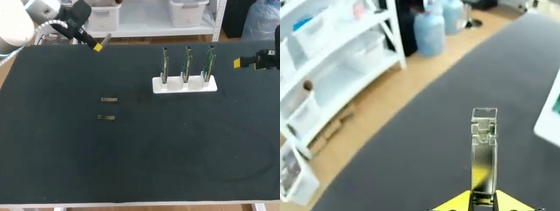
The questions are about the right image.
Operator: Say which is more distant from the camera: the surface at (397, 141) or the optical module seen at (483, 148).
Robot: The surface at (397, 141).
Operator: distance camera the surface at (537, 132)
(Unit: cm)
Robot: Looks like 26.0 cm.
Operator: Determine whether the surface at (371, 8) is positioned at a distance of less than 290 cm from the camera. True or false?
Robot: True.
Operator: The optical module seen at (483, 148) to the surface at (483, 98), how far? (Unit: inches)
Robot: Looks like 10.0 in.
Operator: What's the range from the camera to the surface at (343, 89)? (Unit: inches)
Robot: Roughly 53.2 in.
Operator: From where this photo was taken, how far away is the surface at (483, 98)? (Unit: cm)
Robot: About 33.3 cm.
